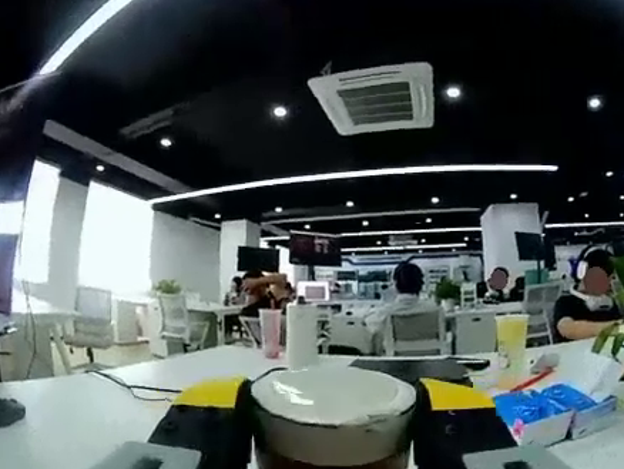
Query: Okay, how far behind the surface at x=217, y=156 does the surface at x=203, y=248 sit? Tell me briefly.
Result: The depth of the surface at x=203, y=248 exceeds that of the surface at x=217, y=156 by 2.55 m.
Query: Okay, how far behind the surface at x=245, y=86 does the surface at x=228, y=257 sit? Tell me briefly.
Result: The depth of the surface at x=228, y=257 exceeds that of the surface at x=245, y=86 by 3.83 m.
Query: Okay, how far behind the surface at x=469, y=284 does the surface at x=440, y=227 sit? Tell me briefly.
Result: The depth of the surface at x=440, y=227 exceeds that of the surface at x=469, y=284 by 2.97 m.
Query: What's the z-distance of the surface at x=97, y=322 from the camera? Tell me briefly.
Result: From the viewpoint of this photo, the surface at x=97, y=322 is 2.39 m away.
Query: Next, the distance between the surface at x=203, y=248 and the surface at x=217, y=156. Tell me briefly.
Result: From the surface at x=203, y=248 to the surface at x=217, y=156 it is 3.14 m.
